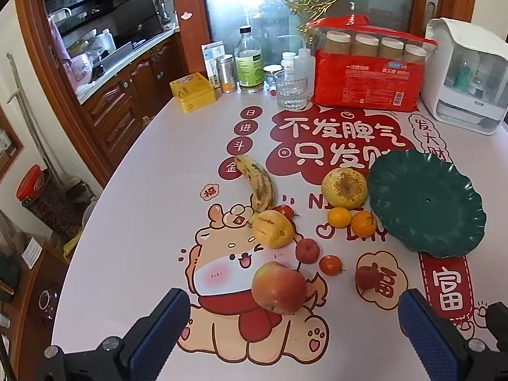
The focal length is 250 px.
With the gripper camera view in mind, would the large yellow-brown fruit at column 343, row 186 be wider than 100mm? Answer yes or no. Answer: no
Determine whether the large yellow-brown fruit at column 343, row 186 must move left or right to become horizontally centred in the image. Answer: left
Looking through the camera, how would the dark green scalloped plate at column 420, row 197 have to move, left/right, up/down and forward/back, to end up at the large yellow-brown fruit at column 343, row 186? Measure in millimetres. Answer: left: 152mm, up: 9mm, back: 40mm
